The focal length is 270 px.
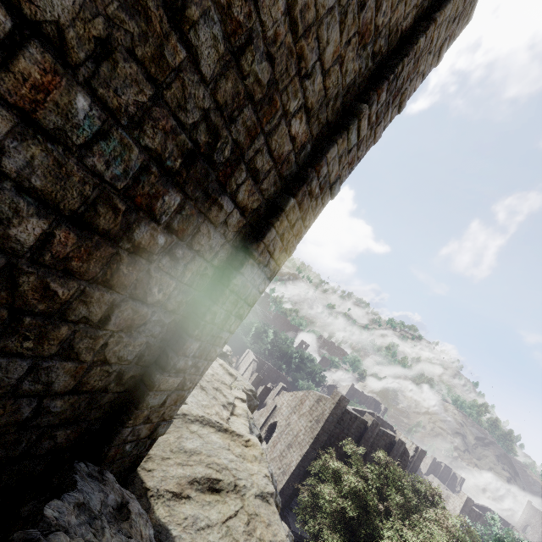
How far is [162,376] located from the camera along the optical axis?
431 cm

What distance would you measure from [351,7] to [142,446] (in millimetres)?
7844

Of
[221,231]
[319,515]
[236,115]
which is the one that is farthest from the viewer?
[319,515]

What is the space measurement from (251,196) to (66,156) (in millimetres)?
2496

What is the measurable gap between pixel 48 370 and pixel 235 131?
3.53 m

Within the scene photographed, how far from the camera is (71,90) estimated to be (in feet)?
6.67

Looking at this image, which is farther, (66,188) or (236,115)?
(236,115)

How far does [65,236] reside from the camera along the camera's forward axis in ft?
8.20

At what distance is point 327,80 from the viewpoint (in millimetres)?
4305

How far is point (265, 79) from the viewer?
133 inches

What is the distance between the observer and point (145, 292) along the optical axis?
3.56 m

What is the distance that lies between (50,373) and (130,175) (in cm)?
241

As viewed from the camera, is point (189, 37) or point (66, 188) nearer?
point (66, 188)

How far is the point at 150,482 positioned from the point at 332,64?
7.89 meters

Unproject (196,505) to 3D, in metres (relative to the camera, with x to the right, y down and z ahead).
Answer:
(-1.48, 4.62, 5.35)

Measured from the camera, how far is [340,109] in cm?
501

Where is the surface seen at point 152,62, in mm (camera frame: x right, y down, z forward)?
(-1024, -1810, 2350)

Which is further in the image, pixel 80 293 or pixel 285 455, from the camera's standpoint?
pixel 285 455

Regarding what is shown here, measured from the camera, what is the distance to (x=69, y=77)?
1991mm

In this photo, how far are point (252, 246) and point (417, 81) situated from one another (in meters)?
5.68

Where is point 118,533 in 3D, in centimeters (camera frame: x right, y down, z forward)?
(-151, 260, 269)

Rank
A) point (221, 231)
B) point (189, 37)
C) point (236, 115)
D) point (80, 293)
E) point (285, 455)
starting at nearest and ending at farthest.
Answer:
point (189, 37) < point (80, 293) < point (236, 115) < point (221, 231) < point (285, 455)

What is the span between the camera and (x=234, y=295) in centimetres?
481
